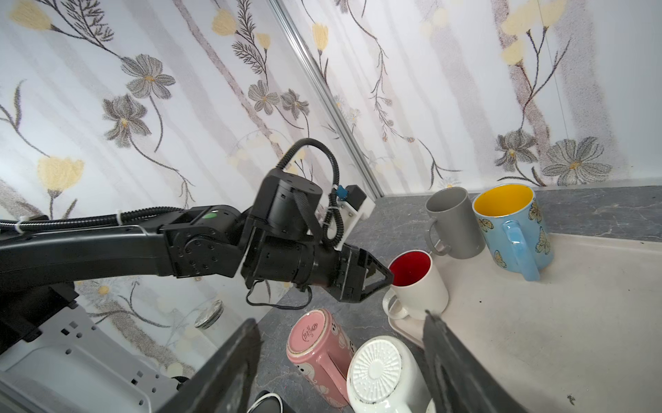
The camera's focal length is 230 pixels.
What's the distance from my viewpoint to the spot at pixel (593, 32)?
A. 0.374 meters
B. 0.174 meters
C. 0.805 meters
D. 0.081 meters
A. 0.374 meters
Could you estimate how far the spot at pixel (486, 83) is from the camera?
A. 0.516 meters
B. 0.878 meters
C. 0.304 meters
A. 0.516 meters
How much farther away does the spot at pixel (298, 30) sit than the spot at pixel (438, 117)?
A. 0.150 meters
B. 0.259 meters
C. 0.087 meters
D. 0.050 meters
A. 0.150 meters
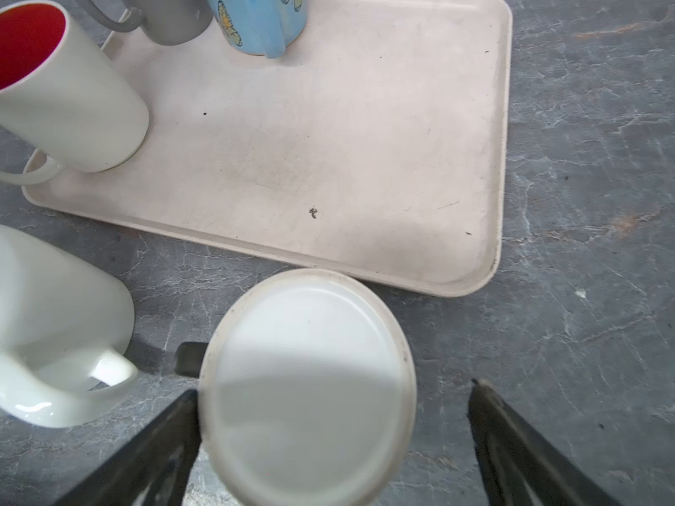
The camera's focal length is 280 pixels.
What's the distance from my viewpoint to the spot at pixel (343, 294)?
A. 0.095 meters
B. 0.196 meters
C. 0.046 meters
A. 0.095 meters
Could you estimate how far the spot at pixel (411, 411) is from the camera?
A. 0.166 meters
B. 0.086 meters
B. 0.086 meters
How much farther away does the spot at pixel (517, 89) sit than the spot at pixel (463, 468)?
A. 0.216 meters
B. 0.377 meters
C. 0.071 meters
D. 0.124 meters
C. 0.071 meters
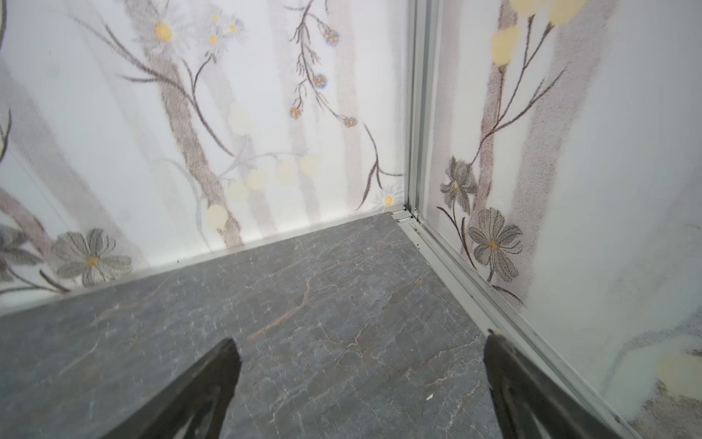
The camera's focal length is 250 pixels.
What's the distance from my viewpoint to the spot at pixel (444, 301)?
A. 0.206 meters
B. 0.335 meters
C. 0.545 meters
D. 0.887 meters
B. 0.335 meters
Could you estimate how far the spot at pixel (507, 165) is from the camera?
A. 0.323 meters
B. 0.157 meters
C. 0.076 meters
A. 0.323 meters
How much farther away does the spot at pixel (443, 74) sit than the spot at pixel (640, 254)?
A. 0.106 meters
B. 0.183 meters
B. 0.183 meters
